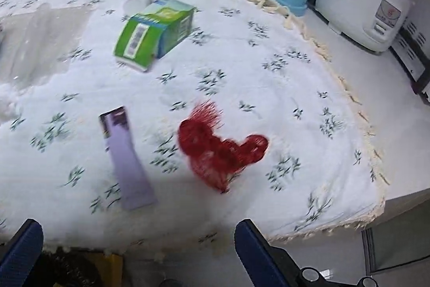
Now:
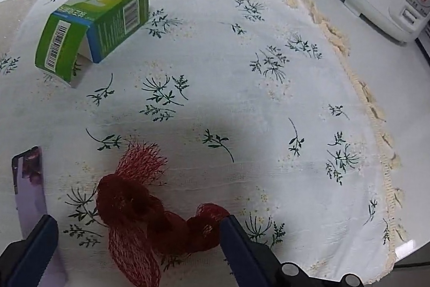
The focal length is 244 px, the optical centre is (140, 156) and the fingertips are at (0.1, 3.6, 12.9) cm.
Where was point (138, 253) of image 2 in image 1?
[209, 169]
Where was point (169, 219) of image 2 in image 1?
[229, 145]
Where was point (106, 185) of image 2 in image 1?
[184, 127]
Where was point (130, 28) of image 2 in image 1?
[180, 37]
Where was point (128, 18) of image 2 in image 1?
[181, 29]
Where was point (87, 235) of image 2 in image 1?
[169, 164]
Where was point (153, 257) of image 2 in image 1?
[222, 169]
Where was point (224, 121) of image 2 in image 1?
[251, 97]
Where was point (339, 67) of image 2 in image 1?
[323, 68]
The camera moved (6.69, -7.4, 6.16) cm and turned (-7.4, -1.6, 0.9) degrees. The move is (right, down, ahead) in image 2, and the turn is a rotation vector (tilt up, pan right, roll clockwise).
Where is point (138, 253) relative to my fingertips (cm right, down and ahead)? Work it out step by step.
Match in image 1: (209, 169)
Lens distortion: small
Corrected for the turn = (209, 169) rotated by (7.4, 1.6, -0.9) degrees = (217, 136)
Shift in y = 136 - 253 = -117 px
Pixels from centre = 136 - 156 = -20 px
Depth = (focal length * move down - pixels from centre * move ahead) / shift = (244 * (-7.4) - (-20) * 6.16) / (-117) = (-1805.6 - (-123.2)) / (-117) = -1682.4 / (-117) = 14.4 cm
Right of the camera ≈ -0.2 cm
Down from the camera ≈ 6.1 cm
From the fingertips = (right, down, depth) - fingertips = (-0.2, 6.1, 14.4) - (0.1, 3.6, 12.9) = (-0.3, 2.5, 1.5) cm
Between the fingers? no
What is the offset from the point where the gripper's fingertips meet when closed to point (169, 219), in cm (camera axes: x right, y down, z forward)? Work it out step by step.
Match in image 1: (229, 145)
Lens distortion: small
Corrected for the turn = (229, 145) rotated by (7.4, 1.6, -0.9) degrees = (238, 111)
Shift in y = 111 - 219 = -108 px
Pixels from centre = 111 - 156 = -45 px
Depth = (focal length * move down - pixels from centre * move ahead) / shift = (244 * (-7.4) - (-45) * 6.16) / (-108) = (-1805.6 - (-277.2)) / (-108) = -1528.4 / (-108) = 14.2 cm
Right of the camera = (x - centre x) * depth / focal length = (169 - 140) * 14.2 / 244 = 1.7 cm
Down from the camera = (y - centre y) * depth / focal length = (219 - 156) * 14.2 / 244 = 3.7 cm
From the fingertips = (right, down, depth) - fingertips = (1.7, 3.7, 14.2) - (0.1, 3.6, 12.9) = (1.6, 0.1, 1.3) cm
Between the fingers? maybe
